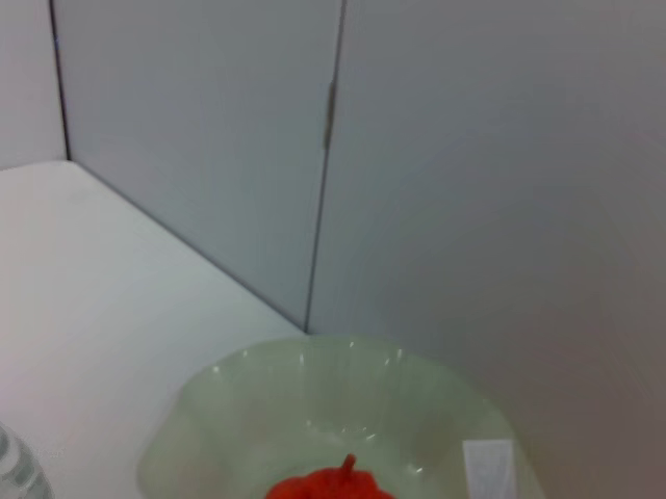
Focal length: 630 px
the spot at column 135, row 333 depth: 50.0 cm
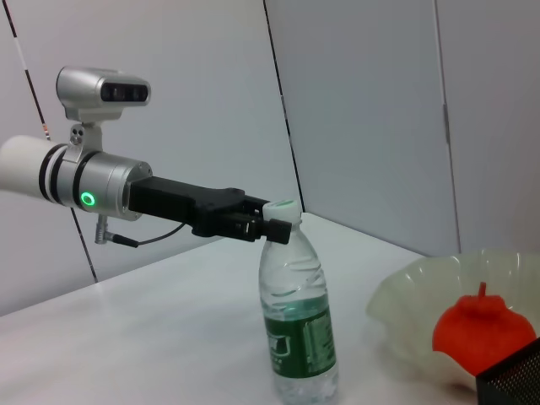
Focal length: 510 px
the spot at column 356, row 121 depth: 76.6 cm
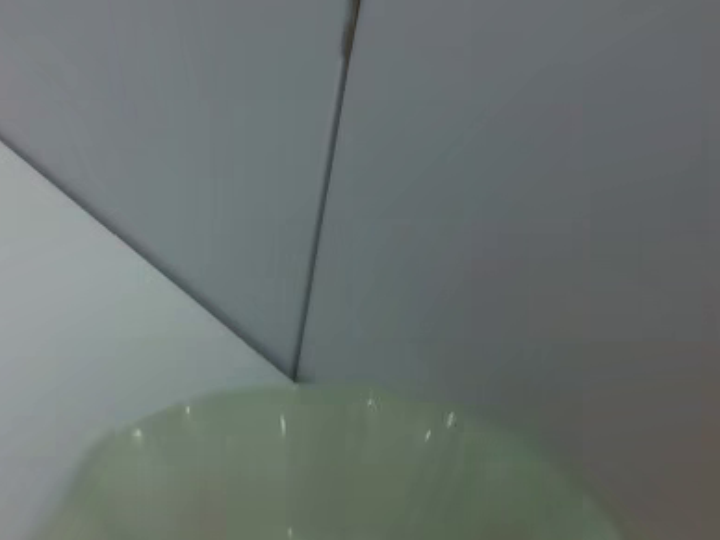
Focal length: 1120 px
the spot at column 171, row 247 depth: 59.0 cm
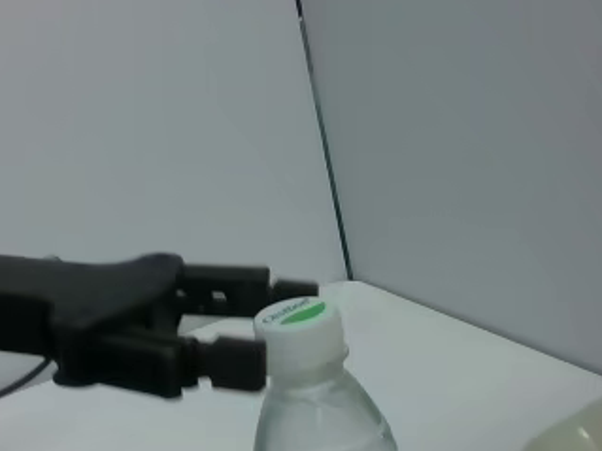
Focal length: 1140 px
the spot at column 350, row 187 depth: 96.5 cm
